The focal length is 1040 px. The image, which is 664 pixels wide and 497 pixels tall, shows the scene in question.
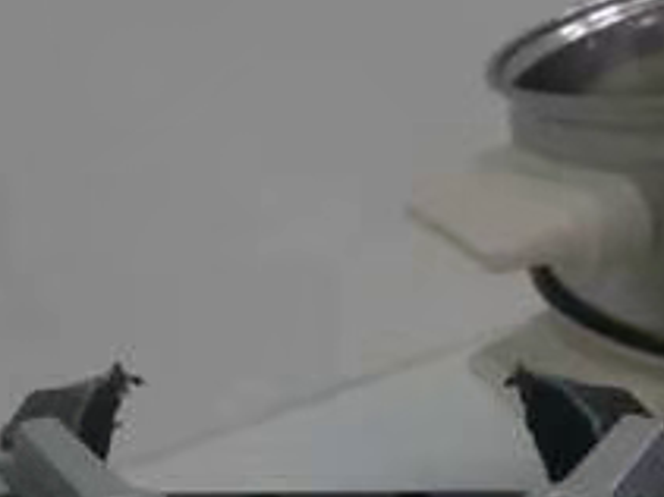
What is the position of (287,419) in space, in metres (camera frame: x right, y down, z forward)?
(-0.029, 0.106, 0.664)

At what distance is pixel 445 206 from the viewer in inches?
12.56

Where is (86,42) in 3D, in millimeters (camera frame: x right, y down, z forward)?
(-142, -119, 581)

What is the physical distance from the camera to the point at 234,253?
641 mm

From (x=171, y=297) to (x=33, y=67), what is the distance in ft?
0.533

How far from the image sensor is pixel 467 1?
640mm

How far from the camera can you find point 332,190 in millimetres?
648

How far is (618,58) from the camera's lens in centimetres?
42.0

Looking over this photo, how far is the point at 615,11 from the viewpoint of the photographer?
0.423 meters

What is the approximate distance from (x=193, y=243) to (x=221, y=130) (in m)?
0.072

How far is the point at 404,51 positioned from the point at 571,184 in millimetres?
359

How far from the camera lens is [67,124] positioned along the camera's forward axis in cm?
59.1

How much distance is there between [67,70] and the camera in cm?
58.2

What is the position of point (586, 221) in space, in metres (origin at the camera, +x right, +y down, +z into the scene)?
(0.067, -0.008, 0.281)

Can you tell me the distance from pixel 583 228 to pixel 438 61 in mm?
381

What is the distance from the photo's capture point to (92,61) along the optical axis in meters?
0.585
